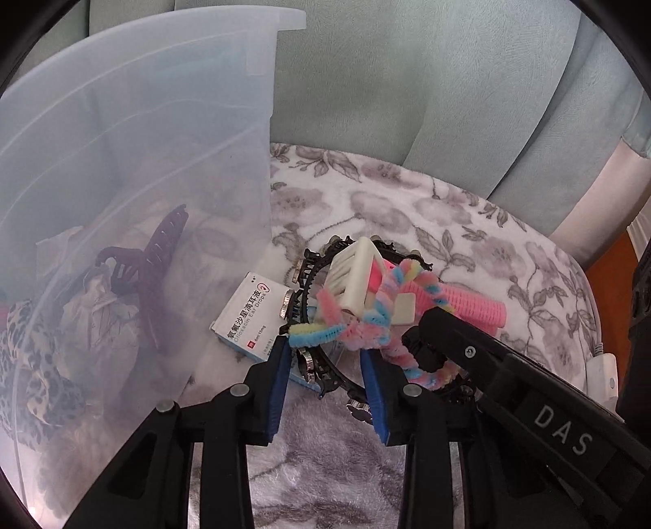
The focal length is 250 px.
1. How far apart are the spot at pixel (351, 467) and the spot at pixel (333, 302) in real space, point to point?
approx 9.8 cm
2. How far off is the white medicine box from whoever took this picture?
I'd estimate 13.5 cm.
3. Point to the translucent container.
(134, 163)
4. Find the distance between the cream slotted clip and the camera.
Around 12.1 cm.
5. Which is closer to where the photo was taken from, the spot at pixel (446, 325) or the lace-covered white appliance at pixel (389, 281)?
I don't see a lace-covered white appliance.
